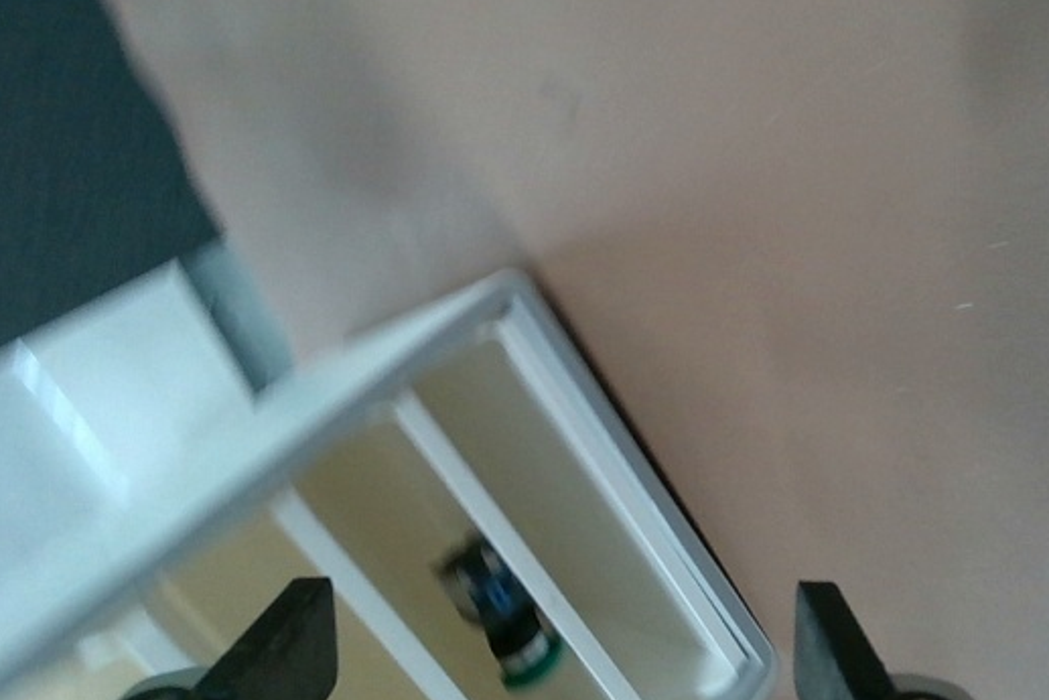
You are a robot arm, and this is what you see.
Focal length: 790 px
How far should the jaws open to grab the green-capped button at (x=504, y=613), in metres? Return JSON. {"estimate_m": 0.031}
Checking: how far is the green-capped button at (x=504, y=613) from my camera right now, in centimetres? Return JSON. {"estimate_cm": 40.3}
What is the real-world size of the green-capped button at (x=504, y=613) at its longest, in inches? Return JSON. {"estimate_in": 3.1}
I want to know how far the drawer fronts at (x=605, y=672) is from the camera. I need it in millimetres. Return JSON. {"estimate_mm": 405}
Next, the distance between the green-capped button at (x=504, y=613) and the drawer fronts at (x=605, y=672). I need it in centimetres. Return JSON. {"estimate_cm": 6.1}
